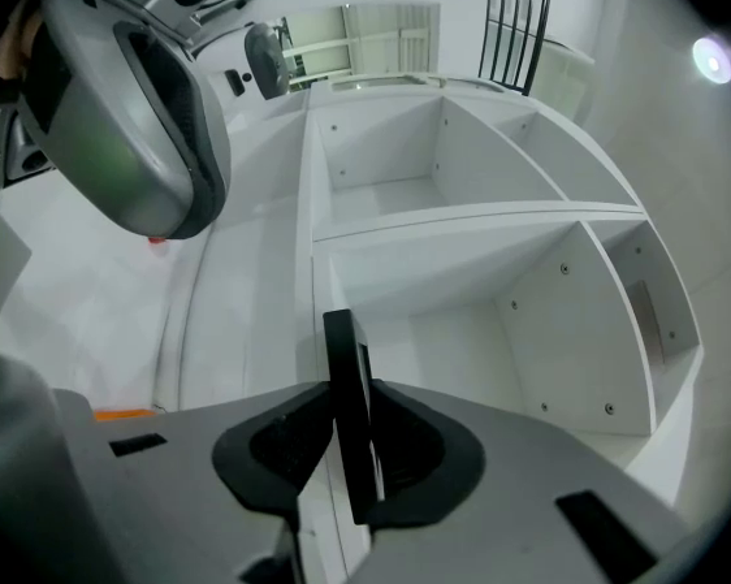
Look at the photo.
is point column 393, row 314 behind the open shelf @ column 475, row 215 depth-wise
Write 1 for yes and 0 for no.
1
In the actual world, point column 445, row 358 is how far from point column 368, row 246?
Just about 28 cm.
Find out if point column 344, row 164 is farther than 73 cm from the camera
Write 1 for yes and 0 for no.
0
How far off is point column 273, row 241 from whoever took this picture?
Roughly 49 cm.
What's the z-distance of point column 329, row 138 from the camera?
Maybe 41 cm.
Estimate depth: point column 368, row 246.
Depth: 16 cm.
